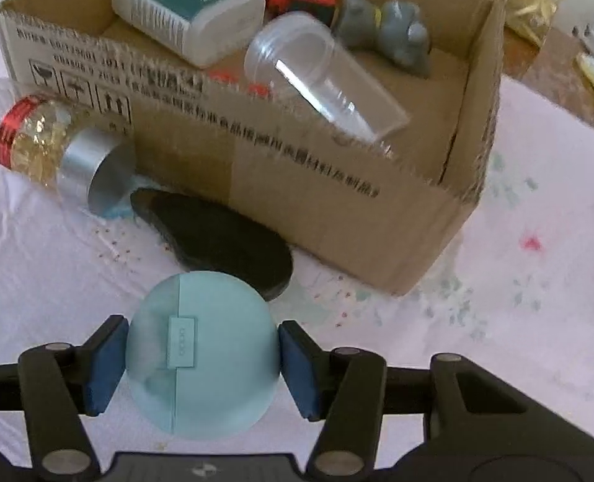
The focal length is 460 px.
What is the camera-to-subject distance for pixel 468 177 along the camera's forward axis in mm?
184

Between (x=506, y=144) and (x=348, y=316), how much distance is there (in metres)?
0.198

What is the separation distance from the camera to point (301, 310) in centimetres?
21.2

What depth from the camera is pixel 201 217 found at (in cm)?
21.3

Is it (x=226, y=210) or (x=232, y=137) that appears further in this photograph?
(x=226, y=210)

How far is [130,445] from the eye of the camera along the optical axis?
16.3 centimetres

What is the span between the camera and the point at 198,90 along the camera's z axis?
0.171 m

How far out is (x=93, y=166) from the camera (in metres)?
0.184

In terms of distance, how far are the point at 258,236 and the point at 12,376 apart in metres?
0.145

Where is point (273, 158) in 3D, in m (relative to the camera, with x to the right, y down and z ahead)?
(-0.009, -0.033, 0.183)

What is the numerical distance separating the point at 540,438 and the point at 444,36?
35.2 cm

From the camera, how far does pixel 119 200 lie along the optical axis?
0.216 m

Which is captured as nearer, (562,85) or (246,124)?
(246,124)

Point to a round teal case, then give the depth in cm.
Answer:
(201,355), 12.5 cm

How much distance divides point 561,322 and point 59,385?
0.265 meters

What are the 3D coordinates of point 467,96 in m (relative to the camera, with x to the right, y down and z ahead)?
(0.121, -0.097, 0.294)

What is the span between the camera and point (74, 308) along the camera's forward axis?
187 mm

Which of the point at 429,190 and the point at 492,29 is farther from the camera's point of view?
the point at 492,29
